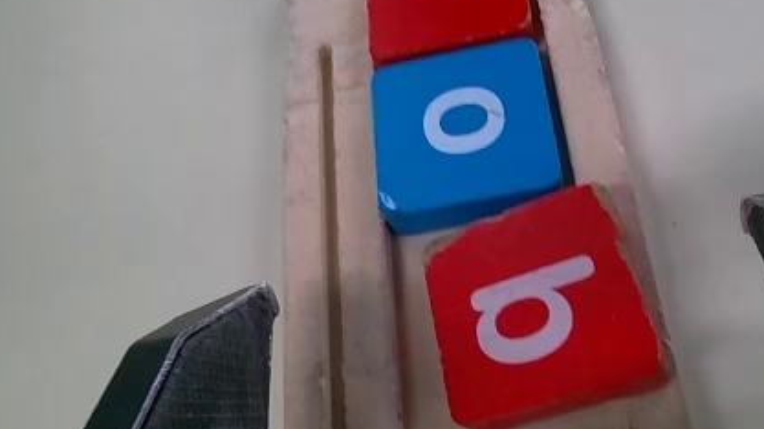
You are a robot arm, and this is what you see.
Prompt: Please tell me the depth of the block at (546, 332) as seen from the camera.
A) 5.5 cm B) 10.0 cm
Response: B)

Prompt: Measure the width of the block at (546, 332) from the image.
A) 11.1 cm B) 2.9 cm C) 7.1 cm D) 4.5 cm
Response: B)

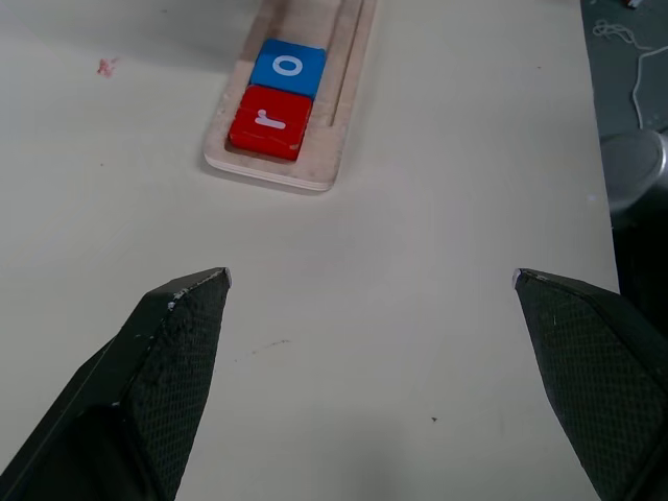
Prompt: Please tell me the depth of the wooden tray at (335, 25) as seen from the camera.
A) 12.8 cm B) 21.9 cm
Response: B)

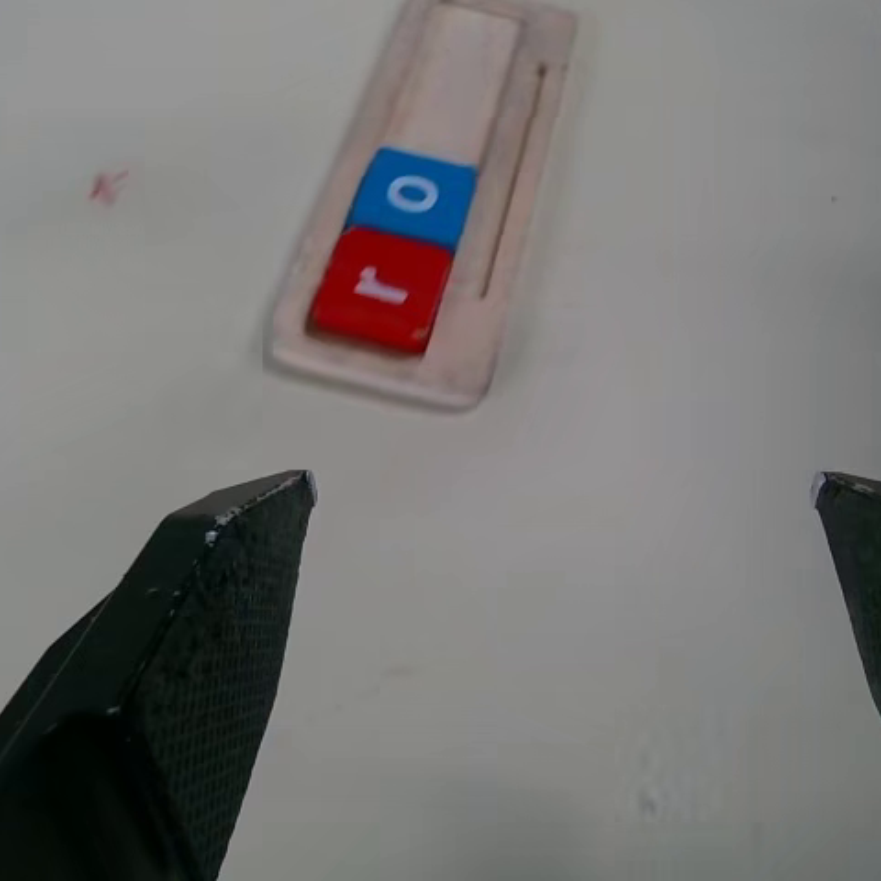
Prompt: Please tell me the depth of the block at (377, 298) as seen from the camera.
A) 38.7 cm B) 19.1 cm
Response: B)

